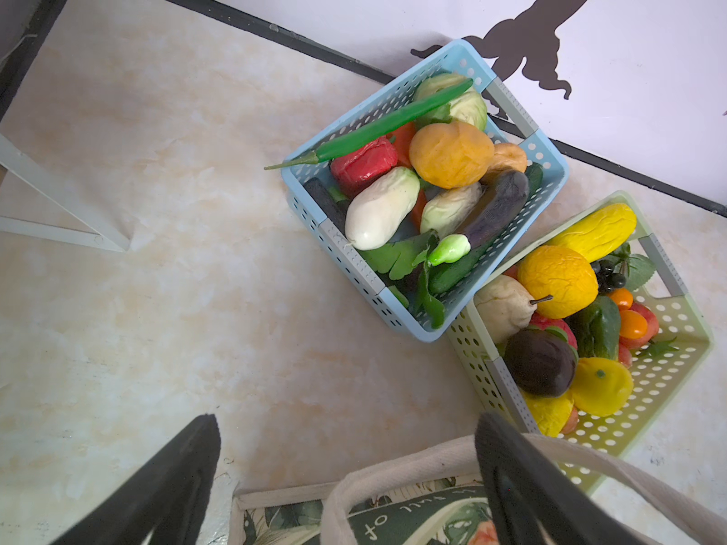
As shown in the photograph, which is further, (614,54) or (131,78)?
(614,54)

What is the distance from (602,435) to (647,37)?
45.7cm

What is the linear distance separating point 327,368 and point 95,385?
8.41 inches

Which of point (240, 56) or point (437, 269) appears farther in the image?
point (240, 56)

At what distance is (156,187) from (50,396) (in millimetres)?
200

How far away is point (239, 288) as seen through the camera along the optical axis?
0.317m

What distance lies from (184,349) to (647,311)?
0.566 meters

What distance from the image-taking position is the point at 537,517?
6.6 cm

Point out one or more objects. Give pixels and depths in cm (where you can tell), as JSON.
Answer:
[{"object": "blue basket", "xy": [404, 316], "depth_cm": 27.9}, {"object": "green basket", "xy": [669, 377], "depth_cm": 38.5}, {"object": "bag strap", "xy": [375, 476]}]

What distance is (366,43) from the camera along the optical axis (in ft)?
1.372

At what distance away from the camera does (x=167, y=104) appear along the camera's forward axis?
0.326m

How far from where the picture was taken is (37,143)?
11.01 inches

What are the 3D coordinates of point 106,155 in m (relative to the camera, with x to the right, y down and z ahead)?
(-0.270, -0.115, 0.297)

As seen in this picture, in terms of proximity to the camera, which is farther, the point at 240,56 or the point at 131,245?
the point at 240,56

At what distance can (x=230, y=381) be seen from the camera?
299mm

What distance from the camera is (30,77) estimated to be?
287 mm

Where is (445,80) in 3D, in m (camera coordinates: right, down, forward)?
(0.092, -0.205, 0.344)

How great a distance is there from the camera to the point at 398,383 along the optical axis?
1.160 ft
